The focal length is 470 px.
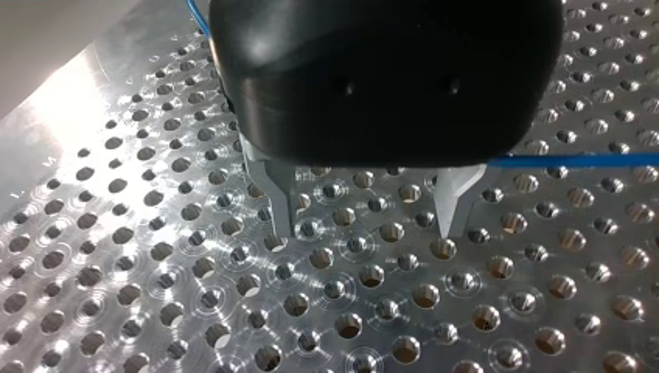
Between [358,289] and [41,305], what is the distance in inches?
4.69

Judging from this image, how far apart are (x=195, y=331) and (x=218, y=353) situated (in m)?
0.012

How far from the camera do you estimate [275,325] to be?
6.42 inches

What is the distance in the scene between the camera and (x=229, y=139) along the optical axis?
0.721 feet

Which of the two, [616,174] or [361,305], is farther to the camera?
[616,174]

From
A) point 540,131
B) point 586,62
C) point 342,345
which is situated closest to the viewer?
point 342,345

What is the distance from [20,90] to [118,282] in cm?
15.5

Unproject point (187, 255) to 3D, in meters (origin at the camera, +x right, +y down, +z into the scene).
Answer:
(-0.057, 0.021, 0.184)

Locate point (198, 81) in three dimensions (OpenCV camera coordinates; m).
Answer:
(-0.072, -0.063, 0.248)

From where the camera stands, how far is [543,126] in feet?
0.665

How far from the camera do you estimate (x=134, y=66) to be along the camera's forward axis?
0.262 metres

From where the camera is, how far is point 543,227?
0.174m

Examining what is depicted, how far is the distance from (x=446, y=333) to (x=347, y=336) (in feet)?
0.108

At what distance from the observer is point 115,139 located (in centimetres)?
22.8

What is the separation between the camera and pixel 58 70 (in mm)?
268

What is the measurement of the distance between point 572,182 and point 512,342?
0.236 feet

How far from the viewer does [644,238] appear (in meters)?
0.167

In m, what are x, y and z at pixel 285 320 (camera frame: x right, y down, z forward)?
(-0.017, 0.041, 0.164)

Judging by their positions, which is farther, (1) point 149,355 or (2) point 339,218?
(2) point 339,218

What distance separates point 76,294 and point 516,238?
0.543ft

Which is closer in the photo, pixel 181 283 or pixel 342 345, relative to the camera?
pixel 342 345

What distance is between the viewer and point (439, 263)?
170 millimetres

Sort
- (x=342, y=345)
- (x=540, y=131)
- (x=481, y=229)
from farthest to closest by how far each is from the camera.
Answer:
(x=540, y=131), (x=481, y=229), (x=342, y=345)
